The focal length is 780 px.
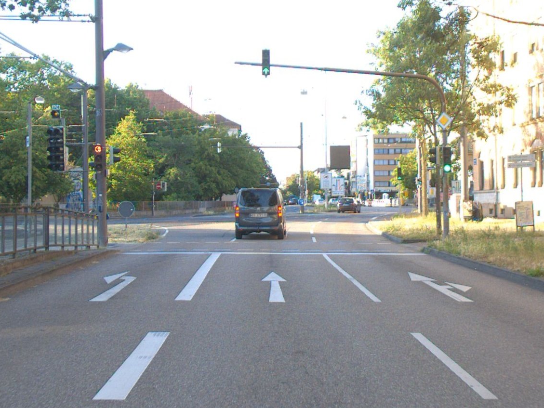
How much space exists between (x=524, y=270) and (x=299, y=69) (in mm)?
12305

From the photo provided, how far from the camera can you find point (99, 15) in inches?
993

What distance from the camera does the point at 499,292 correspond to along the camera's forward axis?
13.3 metres

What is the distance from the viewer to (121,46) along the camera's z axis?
2526cm

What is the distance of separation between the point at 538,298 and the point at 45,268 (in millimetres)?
9388

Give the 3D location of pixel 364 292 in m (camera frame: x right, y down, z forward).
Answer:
(1.58, 1.42, 13.19)

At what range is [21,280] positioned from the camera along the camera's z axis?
1354cm

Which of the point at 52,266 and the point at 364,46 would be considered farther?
the point at 364,46

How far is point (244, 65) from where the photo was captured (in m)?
25.7

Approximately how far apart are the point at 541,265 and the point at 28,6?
11905mm

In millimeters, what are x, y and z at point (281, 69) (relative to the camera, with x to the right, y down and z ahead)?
(327, -4264, 25821)

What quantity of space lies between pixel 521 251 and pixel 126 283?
389 inches

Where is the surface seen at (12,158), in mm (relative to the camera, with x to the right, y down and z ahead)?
(-22363, -3725, 67393)

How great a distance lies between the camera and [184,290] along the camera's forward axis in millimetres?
13251

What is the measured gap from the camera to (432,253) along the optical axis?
22.6 metres

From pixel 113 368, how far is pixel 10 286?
6.11m

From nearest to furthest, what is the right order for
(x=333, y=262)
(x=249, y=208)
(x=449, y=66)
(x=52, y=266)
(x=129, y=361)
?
(x=129, y=361), (x=52, y=266), (x=333, y=262), (x=449, y=66), (x=249, y=208)

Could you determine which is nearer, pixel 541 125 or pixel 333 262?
pixel 333 262

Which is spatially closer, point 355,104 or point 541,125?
point 355,104

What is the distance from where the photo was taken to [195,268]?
17.4 meters

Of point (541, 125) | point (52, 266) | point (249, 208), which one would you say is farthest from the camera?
point (541, 125)

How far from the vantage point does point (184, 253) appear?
2229cm

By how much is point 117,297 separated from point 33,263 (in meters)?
3.99
